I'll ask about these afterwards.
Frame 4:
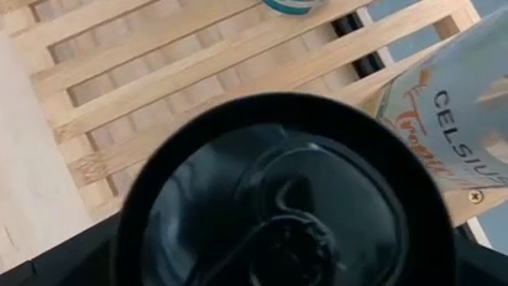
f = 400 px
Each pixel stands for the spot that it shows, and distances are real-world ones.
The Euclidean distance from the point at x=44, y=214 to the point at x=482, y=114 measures 36.3 cm.
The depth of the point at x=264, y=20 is 23.7 cm.
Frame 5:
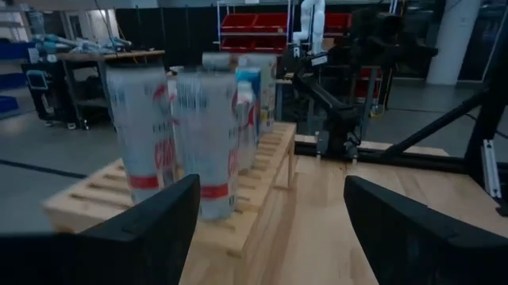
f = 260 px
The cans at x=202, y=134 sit 24.1 cm from the camera.
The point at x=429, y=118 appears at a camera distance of 409.6 cm.
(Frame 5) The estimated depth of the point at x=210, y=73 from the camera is 22.9 cm.
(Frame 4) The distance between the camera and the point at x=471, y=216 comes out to 23.2 cm.
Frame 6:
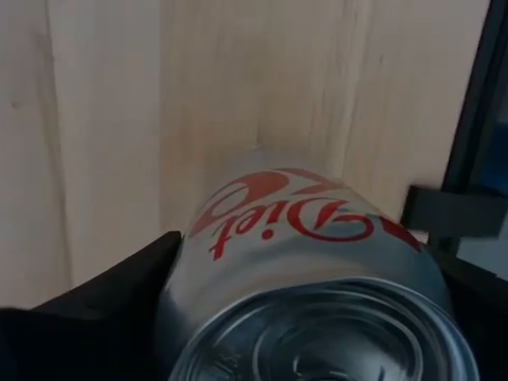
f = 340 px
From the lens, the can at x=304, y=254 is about 7.2 cm away.
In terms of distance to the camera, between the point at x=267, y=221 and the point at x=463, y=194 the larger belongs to the point at x=463, y=194.
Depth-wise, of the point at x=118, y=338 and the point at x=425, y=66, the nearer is the point at x=118, y=338.
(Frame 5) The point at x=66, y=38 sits 375.4 cm from the camera.
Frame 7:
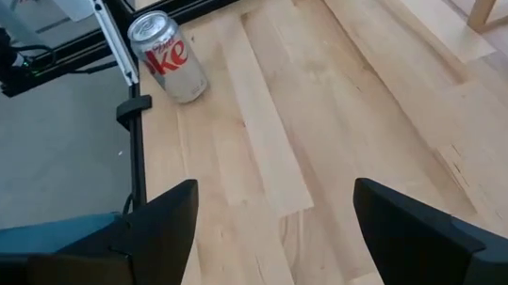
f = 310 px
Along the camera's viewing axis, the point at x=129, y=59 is 51.6 cm out.
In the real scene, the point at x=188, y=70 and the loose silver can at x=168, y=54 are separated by 4.1 cm, point to point.
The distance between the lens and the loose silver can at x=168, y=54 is 37.7 cm.
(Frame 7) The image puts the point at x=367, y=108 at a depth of 37.3 cm.
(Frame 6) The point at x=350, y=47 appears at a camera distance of 16.6 cm.
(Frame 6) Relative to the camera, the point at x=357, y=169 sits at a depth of 18.6 cm.
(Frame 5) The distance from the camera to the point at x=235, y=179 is 27.5 cm.
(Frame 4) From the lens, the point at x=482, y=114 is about 12.2 cm away.
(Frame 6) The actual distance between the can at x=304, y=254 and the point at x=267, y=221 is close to 1.4 cm.
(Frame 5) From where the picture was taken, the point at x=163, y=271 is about 7.0 cm away.
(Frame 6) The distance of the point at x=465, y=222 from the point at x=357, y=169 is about 7.2 cm.
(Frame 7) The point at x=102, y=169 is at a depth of 152.9 cm.
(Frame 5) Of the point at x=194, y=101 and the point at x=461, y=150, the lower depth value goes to the point at x=194, y=101.
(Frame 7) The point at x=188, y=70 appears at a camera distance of 41.2 cm.
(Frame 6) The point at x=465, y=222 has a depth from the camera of 19.4 cm.
